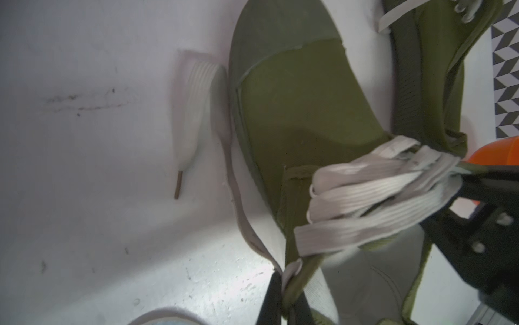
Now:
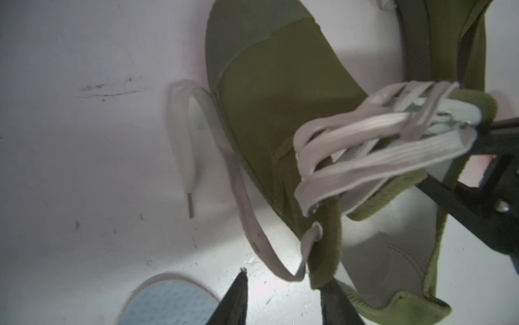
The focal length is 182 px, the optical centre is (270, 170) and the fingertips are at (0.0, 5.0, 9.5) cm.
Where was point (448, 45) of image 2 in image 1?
[437, 81]
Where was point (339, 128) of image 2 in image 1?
[360, 184]
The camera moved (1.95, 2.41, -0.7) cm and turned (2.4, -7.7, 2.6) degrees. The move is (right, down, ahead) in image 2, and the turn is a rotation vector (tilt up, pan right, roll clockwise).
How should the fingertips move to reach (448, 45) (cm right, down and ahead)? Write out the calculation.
Same point in image 1: (437, 81)
Lens distortion: small
Without the rotation = (437, 81) rotated by (-2.4, 7.7, -2.6) degrees = (479, 69)
Shift in x = 479 − 448 = 31 px
Pixels from centre = 479 − 270 = 209 px
Depth = (focal length × move right − pixels from centre × move ahead) ÷ shift = (182 × 1.95 − 209 × (-0.7)) ÷ 31 = (354.9 − (-146.3)) ÷ 31 = 501.2 ÷ 31 = 16.2 cm
Right of the camera ≈ 15.8 cm
Down from the camera ≈ -10.6 cm
Offset = (right, down, depth) − fingertips = (15.8, -10.6, 16.2) − (0.0, 5.0, 9.5) = (15.8, -15.6, 6.7) cm
Between the fingers? no
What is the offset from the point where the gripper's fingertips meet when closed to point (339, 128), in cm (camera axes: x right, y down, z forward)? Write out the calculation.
Same point in image 1: (360, 184)
Lens distortion: small
Without the rotation = (360, 184) rotated by (-2.4, 7.7, -2.6) degrees = (394, 188)
Shift in y = 188 − 128 = 60 px
Pixels from centre = 188 − 170 = 18 px
Depth = (focal length × move down − pixels from centre × move ahead) ÷ shift = (182 × 2.41 − 18 × (-0.7)) ÷ 60 = (438.62 − (-12.6)) ÷ 60 = 451.22 ÷ 60 = 7.5 cm
Right of the camera = (x − centre x) × depth ÷ focal length = (339 − 270) × 7.5 ÷ 182 = 2.8 cm
Down from the camera = (y − centre y) × depth ÷ focal length = (128 − 170) × 7.5 ÷ 182 = -1.7 cm
Offset = (right, down, depth) − fingertips = (2.8, -1.7, 7.5) − (0.0, 5.0, 9.5) = (2.8, -6.7, -2.0) cm
Between the fingers? no
